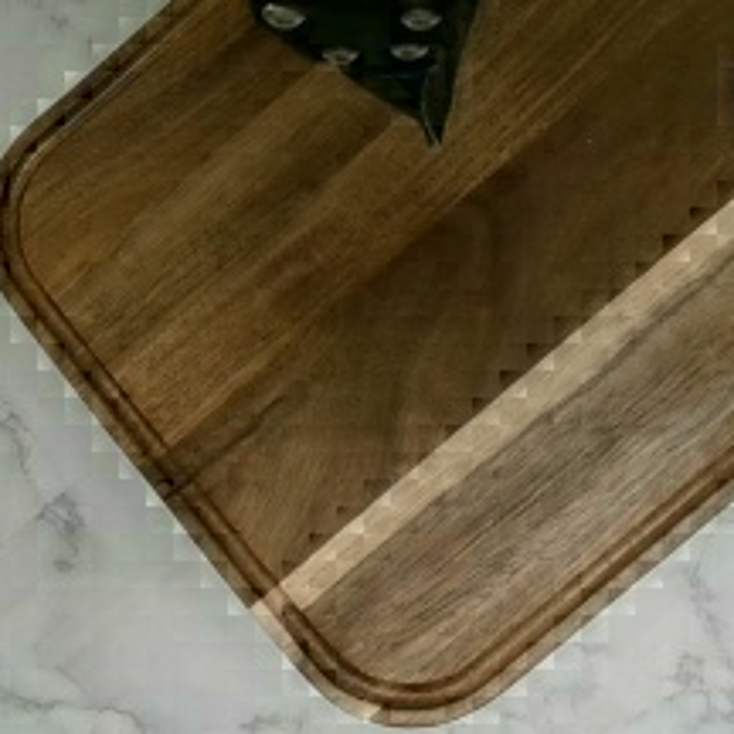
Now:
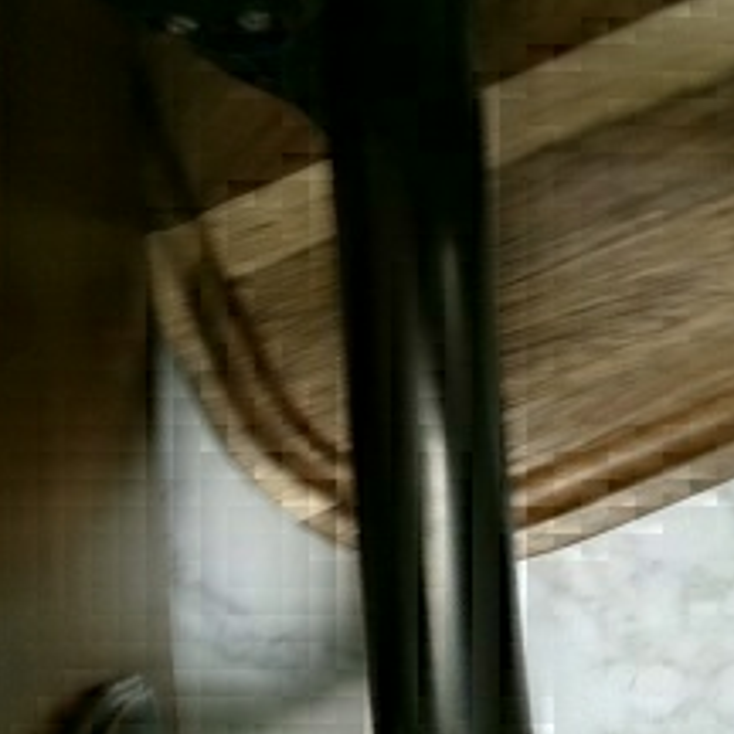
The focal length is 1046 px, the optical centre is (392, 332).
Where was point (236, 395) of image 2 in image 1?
[322, 664]
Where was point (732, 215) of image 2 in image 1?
[527, 513]
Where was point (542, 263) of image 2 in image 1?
[446, 560]
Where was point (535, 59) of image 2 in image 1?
[415, 466]
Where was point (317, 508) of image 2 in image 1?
[374, 708]
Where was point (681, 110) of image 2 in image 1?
[489, 471]
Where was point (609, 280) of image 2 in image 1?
[480, 560]
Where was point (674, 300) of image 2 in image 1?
[513, 561]
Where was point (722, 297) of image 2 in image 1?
[534, 553]
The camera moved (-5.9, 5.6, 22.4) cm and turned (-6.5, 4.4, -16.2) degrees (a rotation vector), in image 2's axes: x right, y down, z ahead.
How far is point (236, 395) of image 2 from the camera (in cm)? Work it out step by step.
Same point in image 1: (322, 664)
Lens distortion: small
Without the rotation = (322, 664) rotated by (6.5, -4.4, 16.2) degrees = (172, 499)
Shift in y = 499 - 395 = 104 px
Pixels from centre = 499 - 332 = 167 px
Depth = (focal length · move down - pixels from centre · move ahead) / shift = (1046 · 5.6 - 167 · 22.4) / 104 = (5857.6 - 3740.8) / 104 = 2116.8 / 104 = 20.4 cm
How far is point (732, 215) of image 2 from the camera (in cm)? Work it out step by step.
Same point in image 1: (527, 513)
Lens distortion: small
Without the rotation = (527, 513) rotated by (6.5, -4.4, 16.2) degrees = (407, 412)
Shift in x = 407 - 732 = -325 px
Pixels from centre = 407 - 392 = 15 px
Depth = (focal length · move right - pixels from centre · move ahead) / shift = (1046 · (-5.9) - 15 · 22.4) / (-325) = (-6171.4 - 336) / (-325) = -6507.4 / (-325) = 20.0 cm
